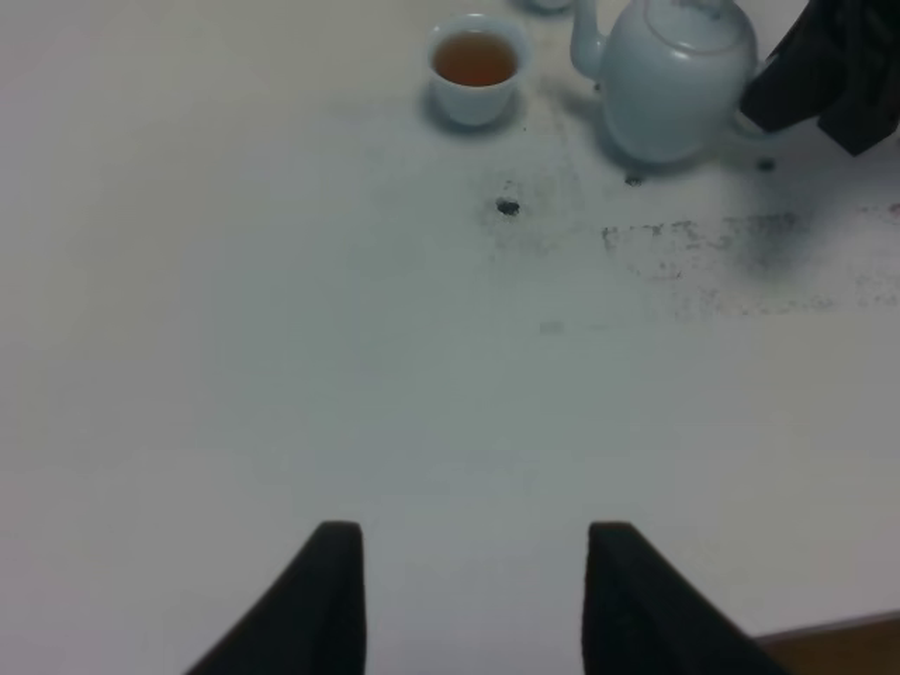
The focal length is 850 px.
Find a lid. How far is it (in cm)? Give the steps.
Location: (705, 27)
Endpoints: (650, 26), (748, 26)
Apparent span = 748 − 650 = 98 px
Real span ≈ 4.3 cm
Depth = focal length × real span ÷ apparent span = 850 × 4.3 ÷ 98 = 37.3 cm
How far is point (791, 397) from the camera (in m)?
0.361
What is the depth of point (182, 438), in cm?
35.0
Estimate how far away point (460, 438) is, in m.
0.350
